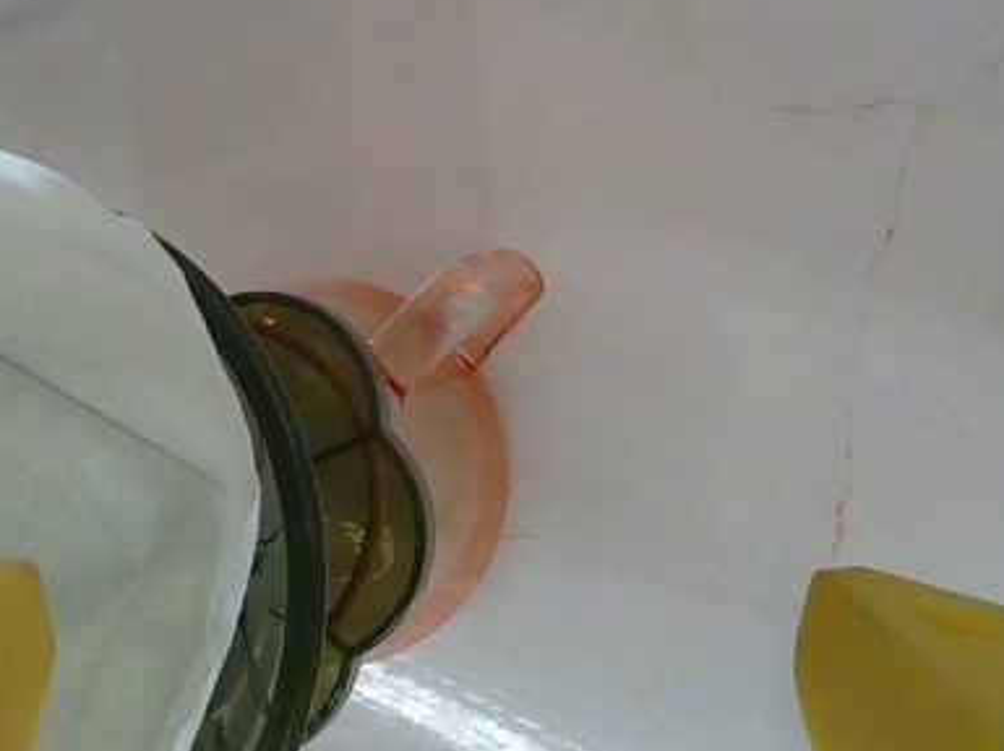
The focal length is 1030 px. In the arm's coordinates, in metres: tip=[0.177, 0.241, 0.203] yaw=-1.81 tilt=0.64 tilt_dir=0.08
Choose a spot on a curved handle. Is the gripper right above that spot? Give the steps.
Curved handle: at (457, 316)
Where the gripper would land: (584, 470)
Gap right in the picture ≈ -0.022 m
Gap up in the picture ≈ 0.037 m
Picture right, in the arm's axes = (cos(yaw), sin(yaw)) = (cos(-1.81), sin(-1.81)) = (-0.237, -0.972)
Picture up, in the arm's axes = (-sin(yaw), cos(yaw)) = (0.972, -0.237)
Move = gap right * picture right + gap up * picture up = -0.022 * (-0.237, -0.972) + 0.037 * (0.972, -0.237) = (0.041, 0.013) m
Target = tip + move = (0.177, 0.241) + (0.041, 0.013) = (0.218, 0.254) m
Length of the move = sqrt(0.041^2 + 0.013^2) = 0.043 m
Lined up (within 0.02 m)? 0.043 >= 0.02, so no
